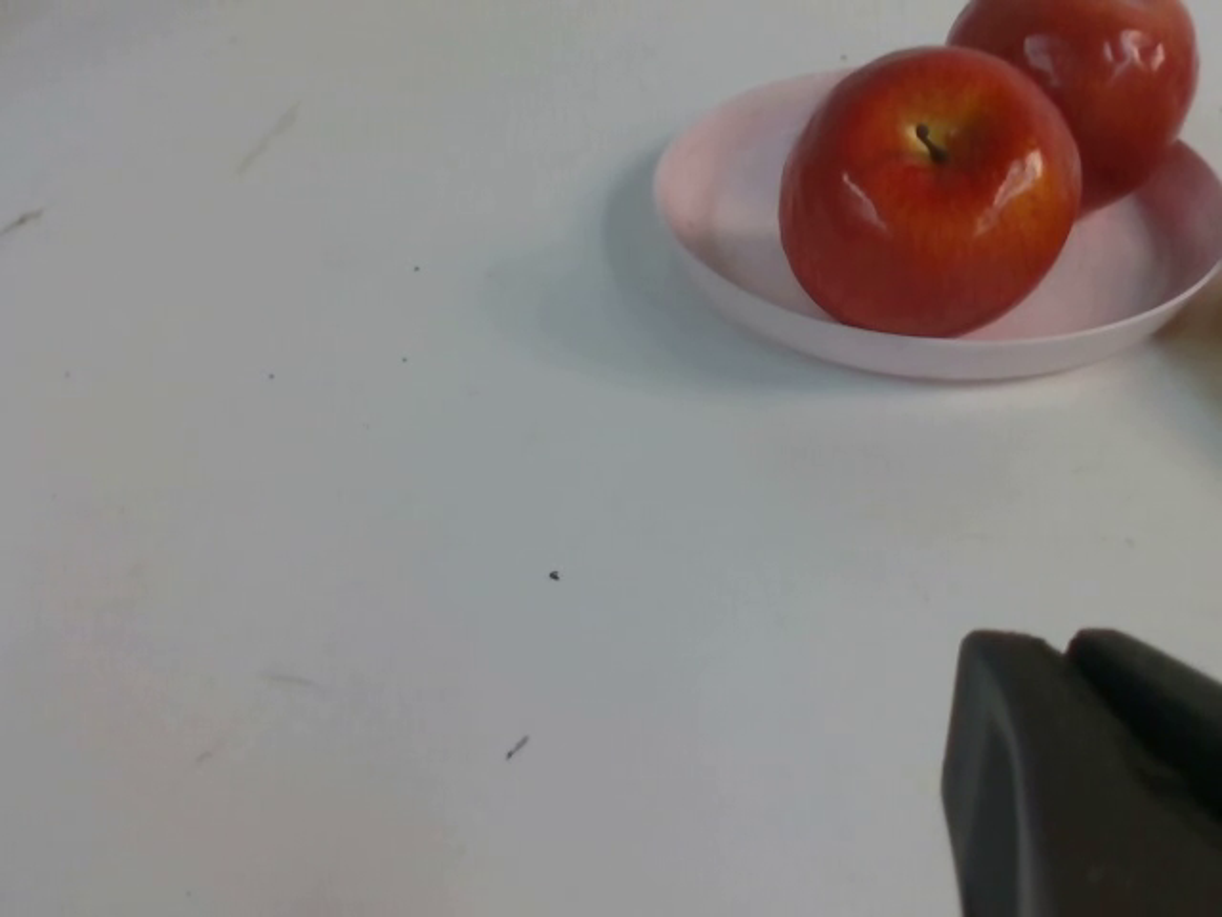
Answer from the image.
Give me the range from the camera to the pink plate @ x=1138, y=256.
Estimated at 0.374 meters.
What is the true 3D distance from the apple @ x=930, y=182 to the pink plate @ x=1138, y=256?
I'd say 0.113 meters.
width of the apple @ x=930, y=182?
Approximately 0.078 meters.
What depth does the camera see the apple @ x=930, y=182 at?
It's roughly 0.302 meters from the lens.
